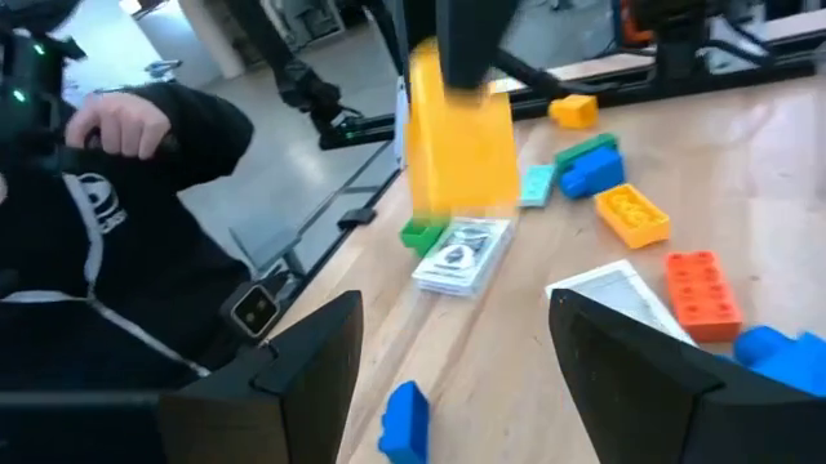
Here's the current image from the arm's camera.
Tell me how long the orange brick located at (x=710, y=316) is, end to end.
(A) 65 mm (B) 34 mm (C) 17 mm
A
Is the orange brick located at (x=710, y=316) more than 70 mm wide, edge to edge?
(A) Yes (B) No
B
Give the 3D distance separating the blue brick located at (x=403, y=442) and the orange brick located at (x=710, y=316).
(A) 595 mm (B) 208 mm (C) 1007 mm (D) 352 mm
B
